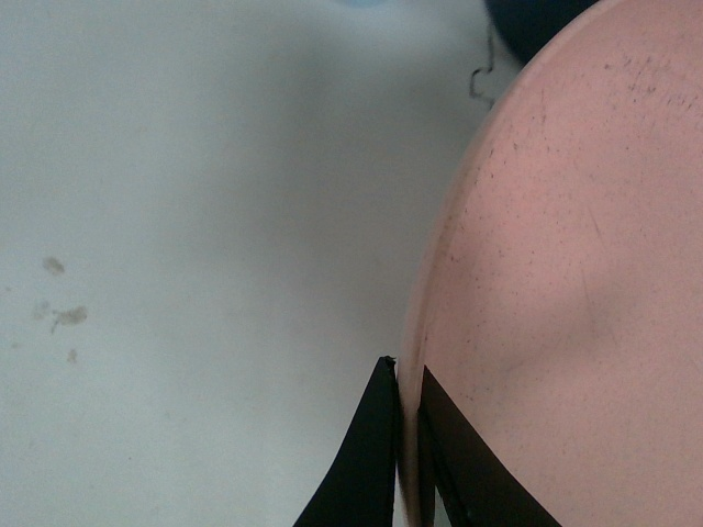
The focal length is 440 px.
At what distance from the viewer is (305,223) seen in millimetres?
251

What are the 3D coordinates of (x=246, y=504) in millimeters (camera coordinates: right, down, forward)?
(-55, 124, 229)

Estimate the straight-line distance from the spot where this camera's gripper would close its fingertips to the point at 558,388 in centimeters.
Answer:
6.2

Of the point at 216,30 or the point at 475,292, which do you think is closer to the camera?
the point at 475,292

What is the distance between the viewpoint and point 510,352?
0.12 metres

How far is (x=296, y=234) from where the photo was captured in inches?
9.84

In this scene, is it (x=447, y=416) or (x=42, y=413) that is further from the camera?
(x=42, y=413)

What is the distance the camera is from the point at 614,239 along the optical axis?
5.44 inches

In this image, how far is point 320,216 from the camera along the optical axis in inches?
9.94

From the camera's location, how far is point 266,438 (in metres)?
0.23

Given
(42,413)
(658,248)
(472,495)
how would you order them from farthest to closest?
(42,413) > (658,248) > (472,495)

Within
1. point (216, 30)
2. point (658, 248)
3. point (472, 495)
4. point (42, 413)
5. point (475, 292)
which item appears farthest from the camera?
point (216, 30)

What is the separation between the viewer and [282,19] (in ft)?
0.87

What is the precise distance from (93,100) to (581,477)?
297mm

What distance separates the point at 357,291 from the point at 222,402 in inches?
3.72

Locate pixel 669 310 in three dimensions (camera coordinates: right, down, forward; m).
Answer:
(0.108, 0.014, 0.147)

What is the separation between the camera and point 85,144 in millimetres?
247

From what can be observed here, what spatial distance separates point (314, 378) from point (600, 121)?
0.18 m

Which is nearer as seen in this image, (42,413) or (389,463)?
(389,463)

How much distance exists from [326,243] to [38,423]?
0.584 ft

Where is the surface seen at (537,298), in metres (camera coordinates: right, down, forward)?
(0.054, 0.008, 0.127)

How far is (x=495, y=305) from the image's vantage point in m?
0.12

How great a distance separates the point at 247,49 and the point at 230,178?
0.08 metres

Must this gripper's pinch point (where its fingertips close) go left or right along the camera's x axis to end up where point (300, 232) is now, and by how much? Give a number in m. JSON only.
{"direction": "left", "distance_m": 0.038}

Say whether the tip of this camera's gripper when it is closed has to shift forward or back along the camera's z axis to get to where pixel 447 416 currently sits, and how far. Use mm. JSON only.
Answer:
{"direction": "back", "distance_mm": 23}

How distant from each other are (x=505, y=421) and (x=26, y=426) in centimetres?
23.8

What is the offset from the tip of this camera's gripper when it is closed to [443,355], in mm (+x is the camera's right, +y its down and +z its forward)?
(15, 1, 13)
